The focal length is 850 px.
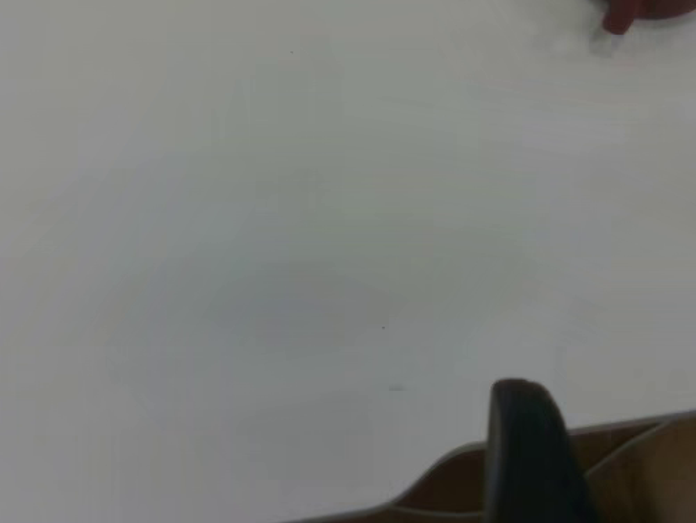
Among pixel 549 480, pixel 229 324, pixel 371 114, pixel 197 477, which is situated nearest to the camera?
pixel 549 480

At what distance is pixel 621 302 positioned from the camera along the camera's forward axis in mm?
489

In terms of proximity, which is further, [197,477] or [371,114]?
[371,114]

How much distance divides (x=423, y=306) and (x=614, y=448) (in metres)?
0.911

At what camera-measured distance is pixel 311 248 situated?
0.507 metres

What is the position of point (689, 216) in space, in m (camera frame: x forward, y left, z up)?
(0.510, -0.204, 0.027)

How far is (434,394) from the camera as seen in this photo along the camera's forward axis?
1.539 feet

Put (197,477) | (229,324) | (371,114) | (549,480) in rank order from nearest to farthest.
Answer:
(549,480), (197,477), (229,324), (371,114)

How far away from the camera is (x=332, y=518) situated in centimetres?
44.8

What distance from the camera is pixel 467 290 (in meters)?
0.494

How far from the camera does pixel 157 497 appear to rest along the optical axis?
0.451m

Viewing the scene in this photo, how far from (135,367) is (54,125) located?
0.173 metres

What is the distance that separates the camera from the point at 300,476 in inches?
17.86

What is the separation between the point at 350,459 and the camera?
17.96 inches

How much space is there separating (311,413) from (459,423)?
0.080 metres

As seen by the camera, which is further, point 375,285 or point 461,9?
point 461,9

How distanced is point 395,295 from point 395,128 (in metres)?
0.114

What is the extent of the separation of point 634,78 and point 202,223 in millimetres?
292

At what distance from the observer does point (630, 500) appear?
126.1cm

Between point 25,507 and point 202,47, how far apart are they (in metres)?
0.302

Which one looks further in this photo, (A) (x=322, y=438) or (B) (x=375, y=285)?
(B) (x=375, y=285)

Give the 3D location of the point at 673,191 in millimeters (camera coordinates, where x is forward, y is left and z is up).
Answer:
(517, -197, 43)

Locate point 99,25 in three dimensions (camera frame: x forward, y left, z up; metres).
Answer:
(0.576, 0.167, 0.159)
